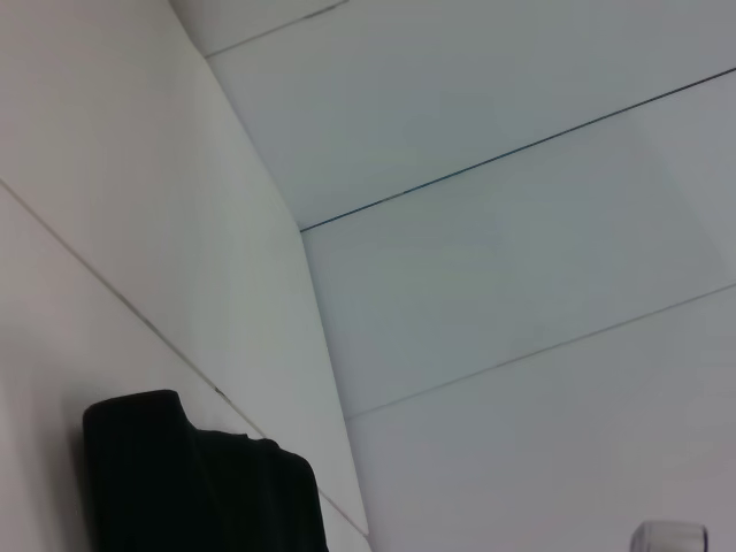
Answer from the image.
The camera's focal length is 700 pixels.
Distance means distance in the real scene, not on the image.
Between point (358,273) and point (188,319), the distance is 0.653 meters.
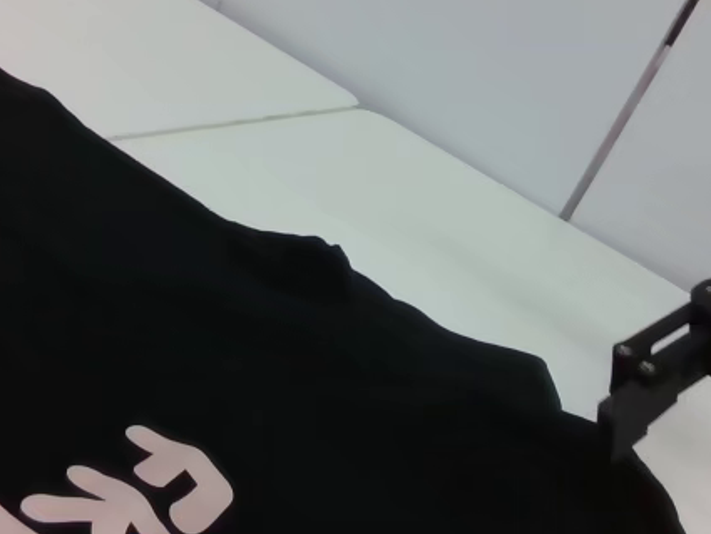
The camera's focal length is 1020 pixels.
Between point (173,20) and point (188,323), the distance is 0.483 meters.
